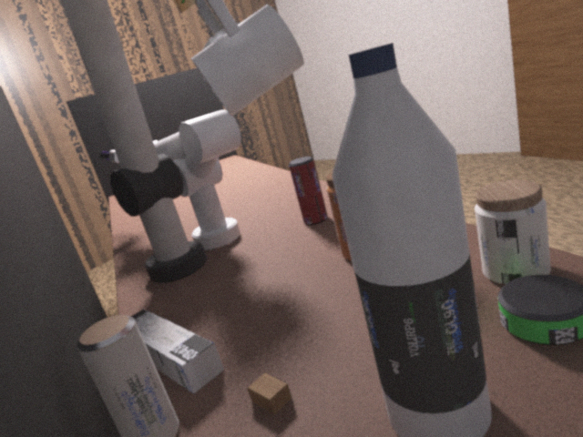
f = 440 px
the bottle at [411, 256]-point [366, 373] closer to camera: the bottle at [411, 256]
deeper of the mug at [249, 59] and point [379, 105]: the mug at [249, 59]
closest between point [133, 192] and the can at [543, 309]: the can at [543, 309]
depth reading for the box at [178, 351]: 51.3 centimeters
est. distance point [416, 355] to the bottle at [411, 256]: 8.2 centimeters
